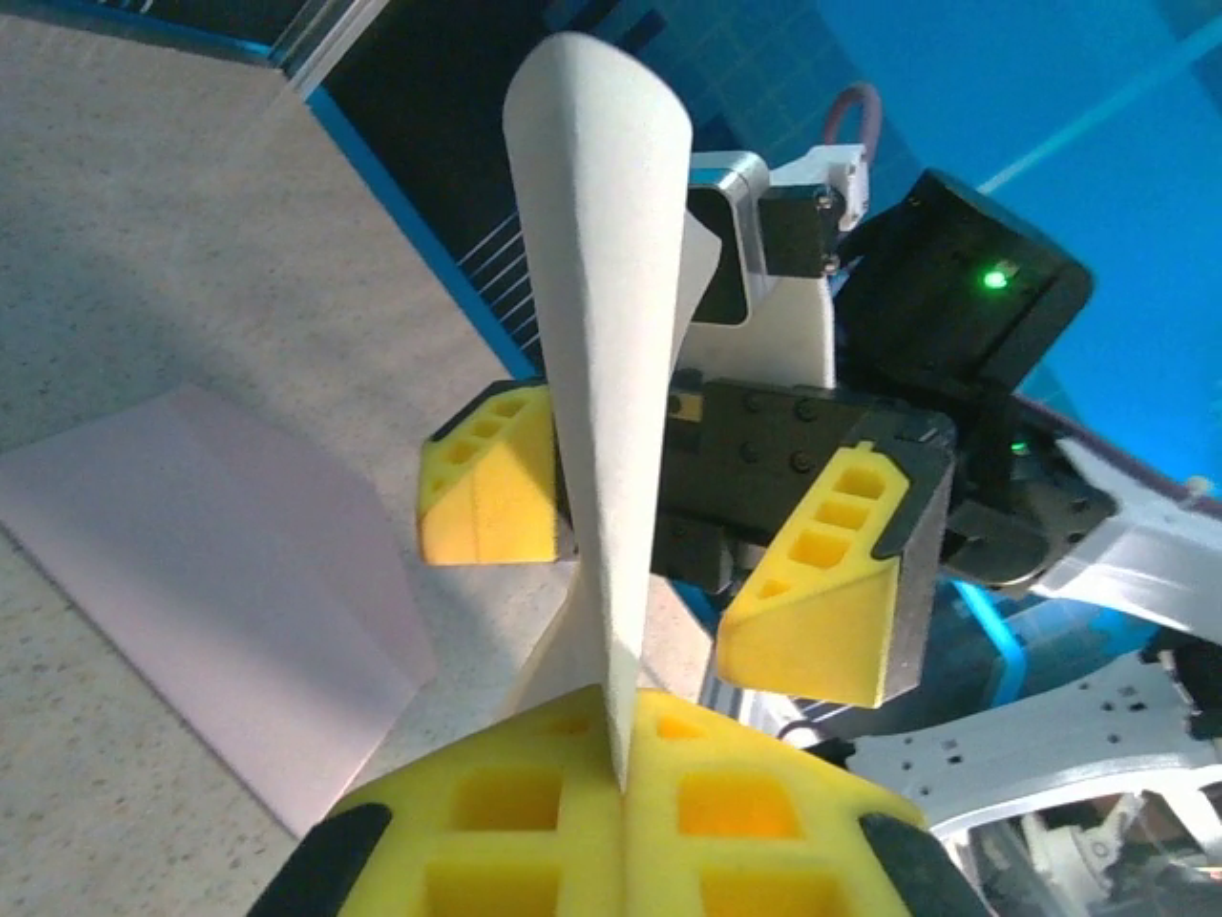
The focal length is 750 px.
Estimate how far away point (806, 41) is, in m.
0.636
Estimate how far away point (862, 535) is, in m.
0.152
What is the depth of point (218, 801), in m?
0.321
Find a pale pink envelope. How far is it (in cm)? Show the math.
Position in the image: (226, 553)
Edges: (105, 419), (392, 723)
Span in the image = √((392 − 105)² + (723 − 419)²) = 418 px
True span ≈ 21.8 cm
Depth = focal length × true span / span in the image = 750 × 21.8 / 418 = 39.1 cm
